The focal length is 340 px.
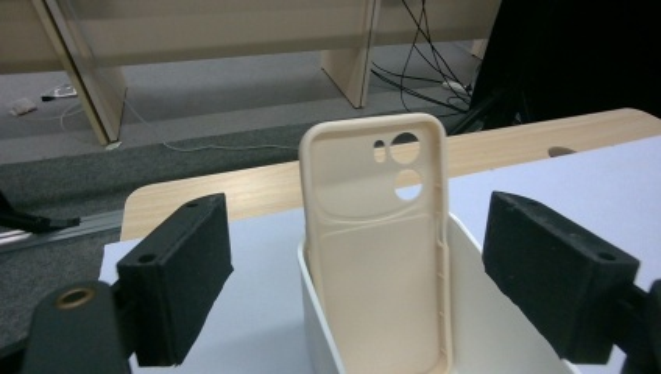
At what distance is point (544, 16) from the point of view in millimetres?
1083

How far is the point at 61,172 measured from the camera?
1267mm

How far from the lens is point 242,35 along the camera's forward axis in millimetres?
1256

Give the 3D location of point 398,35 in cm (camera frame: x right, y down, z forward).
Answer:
(29.3, -65.7, 145.8)

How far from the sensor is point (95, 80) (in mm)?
1276

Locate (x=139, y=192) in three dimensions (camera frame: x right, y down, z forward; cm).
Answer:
(-20.6, 0.6, 36.3)

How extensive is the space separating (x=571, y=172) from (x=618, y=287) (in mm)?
403

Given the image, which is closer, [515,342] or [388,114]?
[515,342]

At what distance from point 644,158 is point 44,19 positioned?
1.543 metres

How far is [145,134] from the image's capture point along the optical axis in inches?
56.75

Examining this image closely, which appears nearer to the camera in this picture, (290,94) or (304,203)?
(304,203)

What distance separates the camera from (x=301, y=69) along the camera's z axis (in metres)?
1.952

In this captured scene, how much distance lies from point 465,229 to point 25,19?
4.816 ft

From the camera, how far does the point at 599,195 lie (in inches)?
14.44

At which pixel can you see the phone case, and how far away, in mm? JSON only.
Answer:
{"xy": [378, 240], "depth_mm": 198}

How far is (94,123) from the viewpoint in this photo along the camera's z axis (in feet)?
4.408

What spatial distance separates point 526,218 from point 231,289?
0.757ft

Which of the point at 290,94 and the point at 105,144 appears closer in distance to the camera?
the point at 105,144
